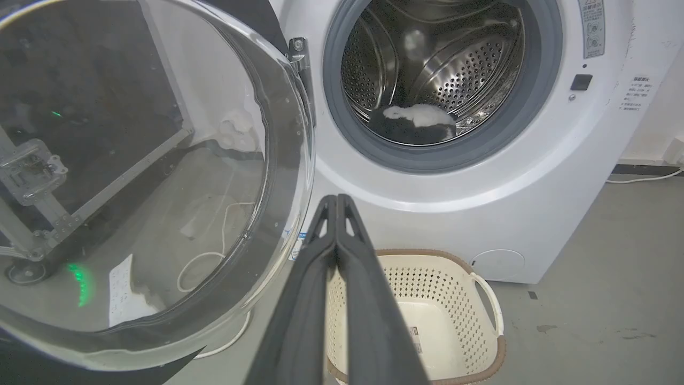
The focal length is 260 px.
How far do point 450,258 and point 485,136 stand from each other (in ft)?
0.821

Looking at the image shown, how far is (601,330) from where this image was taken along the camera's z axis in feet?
1.729

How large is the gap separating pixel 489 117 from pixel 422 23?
0.344 m

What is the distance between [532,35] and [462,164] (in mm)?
213

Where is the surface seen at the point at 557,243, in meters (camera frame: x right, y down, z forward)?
(0.441, 0.115, 0.511)

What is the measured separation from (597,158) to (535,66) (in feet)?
0.600

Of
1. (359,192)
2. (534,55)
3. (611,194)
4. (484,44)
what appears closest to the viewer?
(534,55)

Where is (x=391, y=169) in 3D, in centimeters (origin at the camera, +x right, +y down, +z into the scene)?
(10.1, -3.3, 50.0)

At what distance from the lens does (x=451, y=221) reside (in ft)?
1.716

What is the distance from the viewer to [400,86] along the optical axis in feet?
2.530

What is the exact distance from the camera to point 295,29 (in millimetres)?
384

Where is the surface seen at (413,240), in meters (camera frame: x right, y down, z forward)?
(0.163, 0.118, 0.573)

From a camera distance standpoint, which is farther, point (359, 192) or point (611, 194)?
point (611, 194)

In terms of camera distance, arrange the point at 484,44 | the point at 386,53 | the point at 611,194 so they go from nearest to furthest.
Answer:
the point at 484,44 → the point at 386,53 → the point at 611,194

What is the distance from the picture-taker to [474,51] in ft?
2.094

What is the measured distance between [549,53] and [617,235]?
723 millimetres

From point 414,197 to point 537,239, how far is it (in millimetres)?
263

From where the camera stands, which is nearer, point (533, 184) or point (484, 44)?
point (533, 184)

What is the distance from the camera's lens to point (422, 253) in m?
0.548

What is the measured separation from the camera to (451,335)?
53.6 cm

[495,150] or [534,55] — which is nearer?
[534,55]

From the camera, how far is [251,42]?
8.64 inches

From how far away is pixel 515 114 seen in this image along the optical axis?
0.405 metres
